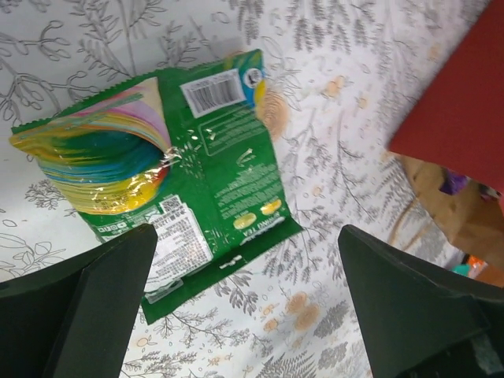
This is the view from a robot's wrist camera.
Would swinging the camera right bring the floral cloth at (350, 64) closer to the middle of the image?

yes

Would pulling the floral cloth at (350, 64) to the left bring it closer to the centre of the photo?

yes

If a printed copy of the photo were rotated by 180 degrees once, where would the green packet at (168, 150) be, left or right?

right

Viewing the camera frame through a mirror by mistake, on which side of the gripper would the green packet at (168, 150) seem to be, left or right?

right

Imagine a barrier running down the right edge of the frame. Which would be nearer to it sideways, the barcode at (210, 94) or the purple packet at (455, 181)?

the purple packet

